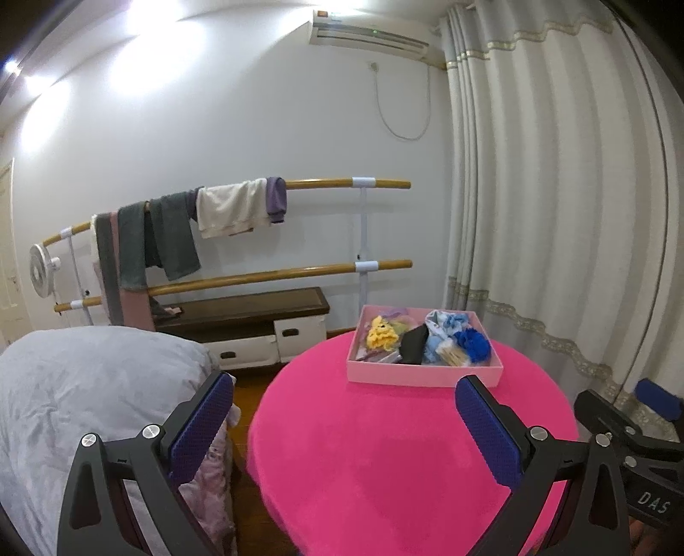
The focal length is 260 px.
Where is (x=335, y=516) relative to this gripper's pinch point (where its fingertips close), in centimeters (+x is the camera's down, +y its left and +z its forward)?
(20.5, 0.3, 9.1)

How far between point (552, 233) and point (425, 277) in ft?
3.722

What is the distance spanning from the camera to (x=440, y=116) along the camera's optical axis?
158.4cm

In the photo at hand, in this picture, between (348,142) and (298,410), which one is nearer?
(298,410)

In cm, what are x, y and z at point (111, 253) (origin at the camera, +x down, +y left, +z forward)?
(-26.1, 143.5, 125.4)

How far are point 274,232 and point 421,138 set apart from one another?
1.234 m

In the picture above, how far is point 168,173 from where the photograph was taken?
1389mm

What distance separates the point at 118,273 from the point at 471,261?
235.8 centimetres

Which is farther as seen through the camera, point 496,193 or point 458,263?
point 458,263

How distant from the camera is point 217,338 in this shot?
1.491 metres

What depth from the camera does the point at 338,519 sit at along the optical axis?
217 millimetres

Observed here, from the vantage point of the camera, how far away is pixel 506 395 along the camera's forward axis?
0.381 m

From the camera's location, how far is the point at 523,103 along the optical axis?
861 millimetres

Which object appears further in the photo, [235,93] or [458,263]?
[458,263]

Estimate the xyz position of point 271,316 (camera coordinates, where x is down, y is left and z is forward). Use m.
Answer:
(0.123, 0.385, 1.533)

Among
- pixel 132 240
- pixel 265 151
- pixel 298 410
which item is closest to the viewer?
pixel 298 410

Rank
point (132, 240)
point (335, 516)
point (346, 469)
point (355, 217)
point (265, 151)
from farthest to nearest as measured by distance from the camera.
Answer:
1. point (355, 217)
2. point (265, 151)
3. point (132, 240)
4. point (346, 469)
5. point (335, 516)

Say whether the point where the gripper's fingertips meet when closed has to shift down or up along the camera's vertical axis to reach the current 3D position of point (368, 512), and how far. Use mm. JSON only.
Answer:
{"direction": "down", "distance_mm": 204}

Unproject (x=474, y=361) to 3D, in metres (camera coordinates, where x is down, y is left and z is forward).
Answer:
(0.121, -0.249, 0.441)

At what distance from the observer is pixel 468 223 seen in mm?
1617

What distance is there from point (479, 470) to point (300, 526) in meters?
0.227

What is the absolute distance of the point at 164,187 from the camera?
4.642 feet

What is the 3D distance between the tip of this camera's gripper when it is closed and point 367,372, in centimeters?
33.6

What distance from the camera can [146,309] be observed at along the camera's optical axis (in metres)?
1.325

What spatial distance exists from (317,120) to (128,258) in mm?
1462

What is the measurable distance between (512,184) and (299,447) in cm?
154.1

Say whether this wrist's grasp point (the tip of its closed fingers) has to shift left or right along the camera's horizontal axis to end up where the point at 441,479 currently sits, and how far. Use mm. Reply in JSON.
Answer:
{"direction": "right", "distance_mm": 127}
